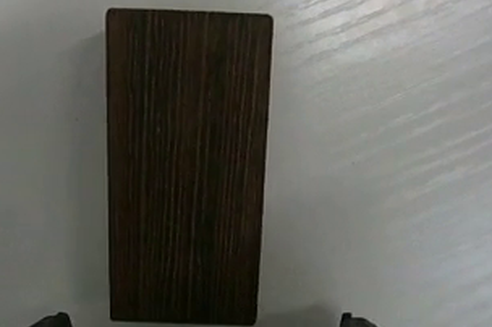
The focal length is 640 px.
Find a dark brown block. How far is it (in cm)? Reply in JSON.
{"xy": [186, 73], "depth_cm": 11.3}
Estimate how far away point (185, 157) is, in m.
0.118
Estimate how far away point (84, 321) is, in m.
0.157
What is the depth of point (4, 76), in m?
0.140
